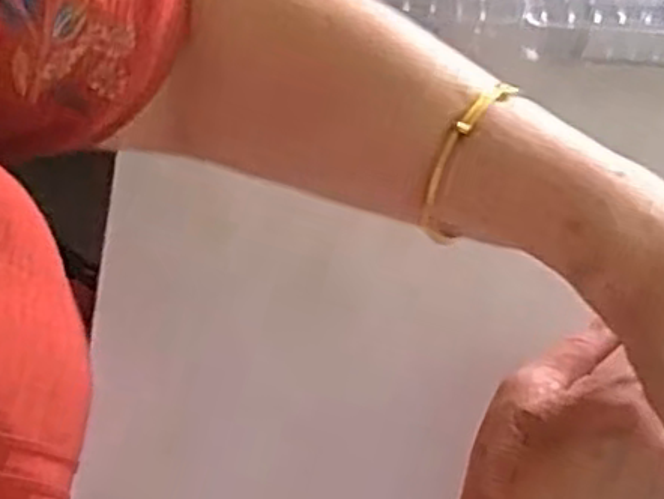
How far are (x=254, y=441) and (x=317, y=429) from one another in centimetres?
3.2

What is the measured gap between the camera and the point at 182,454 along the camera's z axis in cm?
44.1

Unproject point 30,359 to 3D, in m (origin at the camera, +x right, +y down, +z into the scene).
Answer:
(-0.095, 0.035, 0.293)

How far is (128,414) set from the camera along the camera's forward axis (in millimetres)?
447

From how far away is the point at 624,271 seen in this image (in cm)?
31.7

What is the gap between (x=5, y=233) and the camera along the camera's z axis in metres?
0.294

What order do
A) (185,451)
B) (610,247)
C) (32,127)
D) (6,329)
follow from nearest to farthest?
1. (6,329)
2. (610,247)
3. (32,127)
4. (185,451)

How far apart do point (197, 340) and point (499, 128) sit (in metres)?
0.201

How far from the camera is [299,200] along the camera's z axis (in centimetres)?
48.3

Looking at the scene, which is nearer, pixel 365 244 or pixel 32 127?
pixel 32 127

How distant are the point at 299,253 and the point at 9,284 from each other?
0.205 meters

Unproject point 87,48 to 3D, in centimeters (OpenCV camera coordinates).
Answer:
(-8.5, -6.9, 33.5)

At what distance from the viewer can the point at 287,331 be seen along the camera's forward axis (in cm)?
47.0

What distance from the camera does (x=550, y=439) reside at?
366 millimetres

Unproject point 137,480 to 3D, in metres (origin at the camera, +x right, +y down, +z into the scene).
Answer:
(-0.092, 0.110, 0.432)

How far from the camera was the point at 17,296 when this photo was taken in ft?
0.967

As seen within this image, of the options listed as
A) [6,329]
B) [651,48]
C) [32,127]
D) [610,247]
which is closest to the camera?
[6,329]

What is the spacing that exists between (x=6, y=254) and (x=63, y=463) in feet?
0.229

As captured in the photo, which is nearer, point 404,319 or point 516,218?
point 516,218

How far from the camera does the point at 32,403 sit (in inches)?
11.42

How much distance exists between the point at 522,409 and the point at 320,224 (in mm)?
153

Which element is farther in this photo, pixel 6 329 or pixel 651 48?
pixel 651 48

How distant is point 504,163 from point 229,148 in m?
0.127
